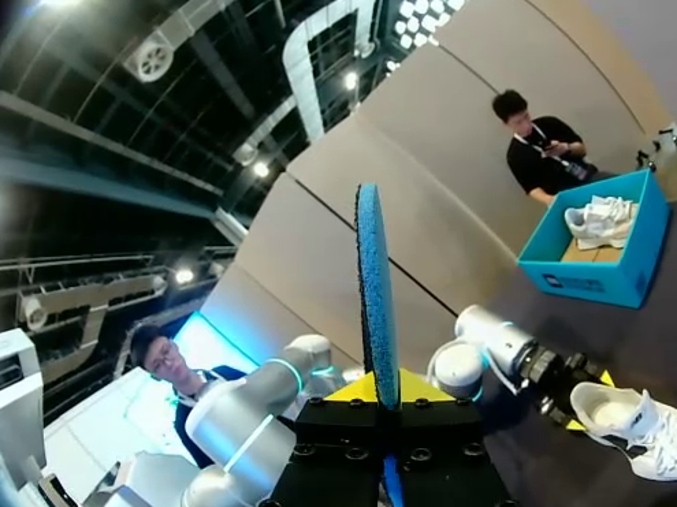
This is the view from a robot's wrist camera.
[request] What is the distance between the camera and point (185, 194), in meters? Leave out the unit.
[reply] 5.295
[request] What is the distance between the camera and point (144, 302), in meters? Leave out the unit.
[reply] 5.338
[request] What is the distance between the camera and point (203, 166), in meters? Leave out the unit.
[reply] 5.322
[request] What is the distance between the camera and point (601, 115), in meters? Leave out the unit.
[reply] 1.281
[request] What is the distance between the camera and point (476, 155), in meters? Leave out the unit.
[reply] 1.722
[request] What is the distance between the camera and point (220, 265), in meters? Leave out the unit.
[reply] 6.441
